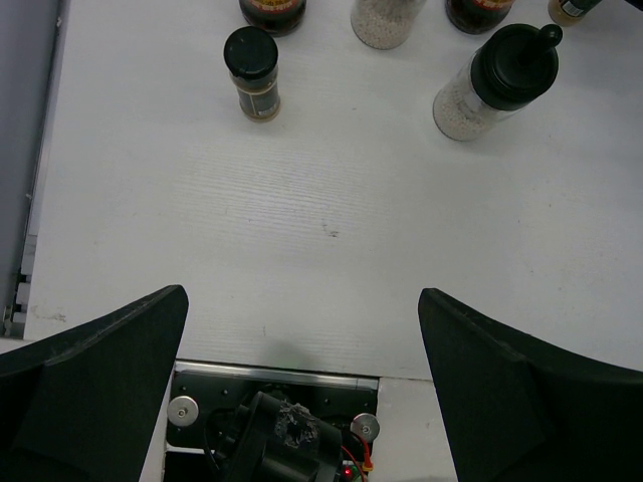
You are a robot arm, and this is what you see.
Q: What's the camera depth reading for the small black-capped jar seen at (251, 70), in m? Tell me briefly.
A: Depth: 0.287m.
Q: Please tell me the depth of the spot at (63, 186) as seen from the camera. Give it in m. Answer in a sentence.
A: The camera is 0.375m from the spot at (63, 186).
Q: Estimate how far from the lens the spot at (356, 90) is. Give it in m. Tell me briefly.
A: 0.398m, roughly.
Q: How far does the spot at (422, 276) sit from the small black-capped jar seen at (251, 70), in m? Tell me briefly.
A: Somewhere around 0.247m.
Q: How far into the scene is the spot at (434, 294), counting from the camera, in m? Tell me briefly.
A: About 0.133m from the camera.
